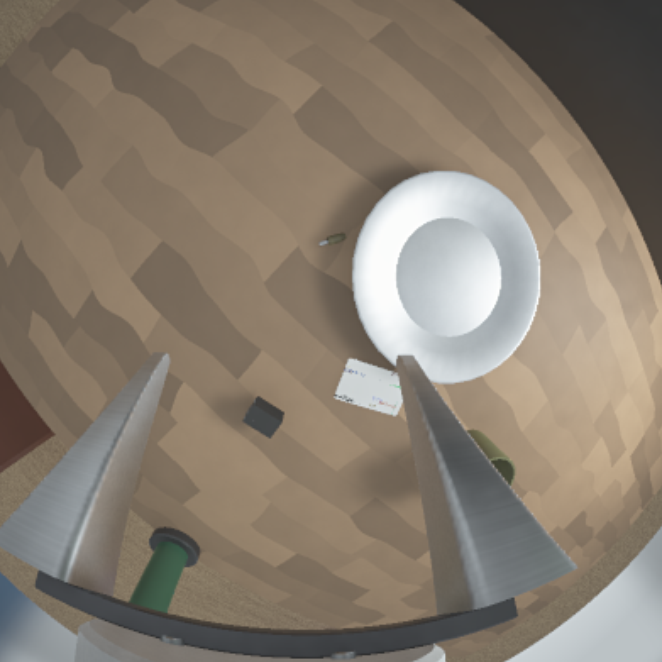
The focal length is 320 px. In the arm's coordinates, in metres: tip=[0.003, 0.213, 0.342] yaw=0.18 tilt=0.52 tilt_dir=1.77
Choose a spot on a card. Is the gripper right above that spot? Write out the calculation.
Card: pixel (369, 386)
Spot straight below the gripper: (300, 301)
Error right in the picture ≈ 0.085 m
Error up in the picture ≈ -0.104 m
Picture right, in the arm's axes = (cos(yaw), sin(yaw)) = (cos(0.18), sin(0.18)) = (0.984, 0.179)
Picture up, in the arm's axes = (-sin(yaw), cos(yaw)) = (-0.179, 0.984)
Move = error right · picture right + error up · picture up = 0.085 · (0.984, 0.179) + (-0.104) · (-0.179, 0.984) = (0.102, -0.087) m
New position = tip + move = (0.003, 0.213) + (0.102, -0.087) = (0.105, 0.126) m
Distance to move = √(0.102² + (-0.087)²) = 0.134 m
Lined up (within 0.02 m)? 0.134 ≥ 0.02, so no
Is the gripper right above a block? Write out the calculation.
Block: pixel (263, 417)
Spot straight below the gripper: (300, 301)
Error right in the picture ≈ -0.042 m
Error up in the picture ≈ -0.132 m
Picture right, in the arm's axes = (cos(yaw), sin(yaw)) = (cos(0.18), sin(0.18)) = (0.984, 0.179)
Picture up, in the arm's axes = (-sin(yaw), cos(yaw)) = (-0.179, 0.984)
Move = error right · picture right + error up · picture up = -0.042 · (0.984, 0.179) + (-0.132) · (-0.179, 0.984) = (-0.018, -0.137) m
New position = tip + move = (0.003, 0.213) + (-0.018, -0.137) = (-0.015, 0.076) m
Distance to move = √((-0.018)² + (-0.137)²) = 0.138 m
Lined up (within 0.02 m)? 0.138 ≥ 0.02, so no
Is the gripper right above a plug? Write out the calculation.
Plug: pixel (332, 239)
Spot straight below the gripper: (300, 301)
Error right in the picture ≈ 0.036 m
Error up in the picture ≈ 0.071 m
Picture right, in the arm's axes = (cos(yaw), sin(yaw)) = (cos(0.18), sin(0.18)) = (0.984, 0.179)
Picture up, in the arm's axes = (-sin(yaw), cos(yaw)) = (-0.179, 0.984)
Move = error right · picture right + error up · picture up = 0.036 · (0.984, 0.179) + 0.071 · (-0.179, 0.984) = (0.023, 0.076) m
New position = tip + move = (0.003, 0.213) + (0.023, 0.076) = (0.026, 0.289) m
Distance to move = √(0.023² + 0.076²) = 0.079 m
Lined up (within 0.02 m)? 0.079 ≥ 0.02, so no
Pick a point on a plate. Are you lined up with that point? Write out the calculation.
Plate: pixel (446, 275)
Spot straight below the gripper: (300, 301)
Error right in the picture ≈ 0.175 m
Error up in the picture ≈ 0.034 m
Picture right, in the arm's axes = (cos(yaw), sin(yaw)) = (cos(0.18), sin(0.18)) = (0.984, 0.179)
Picture up, in the arm's axes = (-sin(yaw), cos(yaw)) = (-0.179, 0.984)
Move = error right · picture right + error up · picture up = 0.175 · (0.984, 0.179) + 0.034 · (-0.179, 0.984) = (0.166, 0.065) m
New position = tip + move = (0.003, 0.213) + (0.166, 0.065) = (0.169, 0.278) m
Distance to move = √(0.166² + 0.065²) = 0.178 m
Lined up (within 0.02 m)? 0.178 ≥ 0.02, so no
